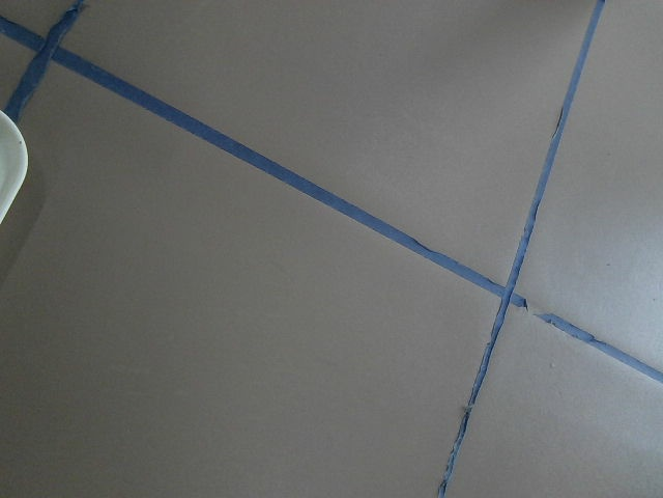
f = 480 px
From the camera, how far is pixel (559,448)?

The camera sees pixel (559,448) at a depth of 46.7 centimeters.

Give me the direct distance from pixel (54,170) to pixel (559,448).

The Euclidean distance from pixel (54,170) to pixel (559,448) measures 49.0 centimeters.

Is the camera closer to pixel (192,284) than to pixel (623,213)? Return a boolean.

True

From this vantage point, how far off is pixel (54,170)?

From the viewpoint of this photo, pixel (54,170) is 29.3 centimeters away.

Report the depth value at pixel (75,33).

The camera is separated from pixel (75,33) by 29.8 centimeters.

